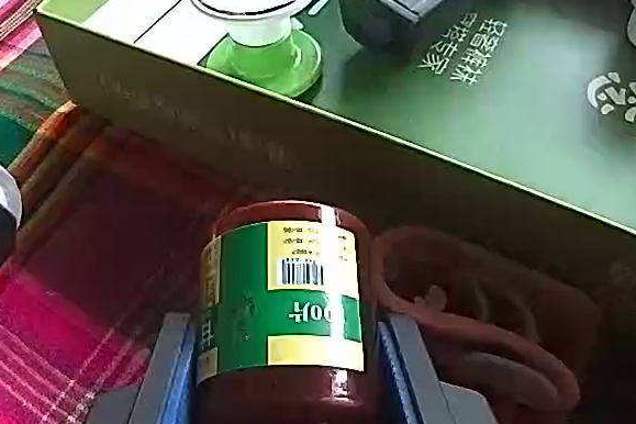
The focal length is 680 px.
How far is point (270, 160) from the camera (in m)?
0.155
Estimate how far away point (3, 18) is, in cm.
24.0
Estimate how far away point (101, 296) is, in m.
0.155
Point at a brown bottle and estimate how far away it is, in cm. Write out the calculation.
Location: (288, 347)
Opposite edges: (197, 373), (374, 373)
Span in the image = 374 − 197 = 177 px
Actual span ≈ 2.8 cm
Depth = focal length × actual span ÷ span in the image = 680 × 2.8 ÷ 177 = 10.8 cm
